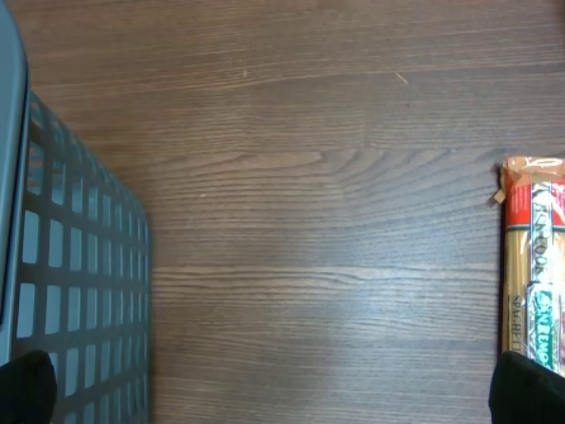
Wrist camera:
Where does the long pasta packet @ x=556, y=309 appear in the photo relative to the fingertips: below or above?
above
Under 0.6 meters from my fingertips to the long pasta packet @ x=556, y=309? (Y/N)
Y
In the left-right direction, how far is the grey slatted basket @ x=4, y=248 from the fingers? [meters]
left by 0.100
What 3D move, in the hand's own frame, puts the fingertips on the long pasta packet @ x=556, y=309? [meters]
right by 0.254, down by 0.148, forward by 0.220
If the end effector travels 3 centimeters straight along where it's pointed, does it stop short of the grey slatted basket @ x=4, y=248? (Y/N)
Y
